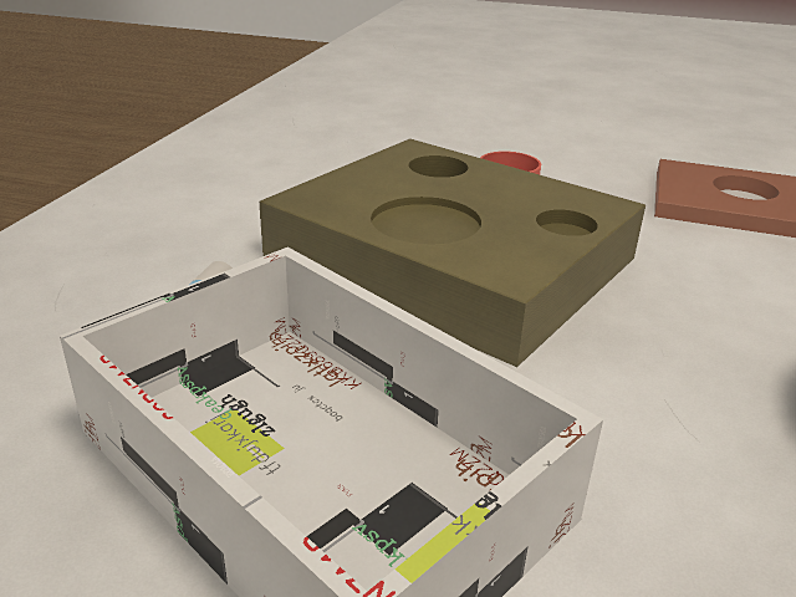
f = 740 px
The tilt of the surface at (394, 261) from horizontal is 89°.
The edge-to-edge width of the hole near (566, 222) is 0.029m.
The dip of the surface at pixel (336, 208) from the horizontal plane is 0°.
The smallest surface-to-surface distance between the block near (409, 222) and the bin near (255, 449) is 0.040m.
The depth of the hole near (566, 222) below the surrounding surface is 0.007m.
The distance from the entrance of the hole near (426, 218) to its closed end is 0.004m.
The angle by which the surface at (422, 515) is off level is 0°.
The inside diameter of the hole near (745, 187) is 0.037m.
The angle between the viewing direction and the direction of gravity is 59°.
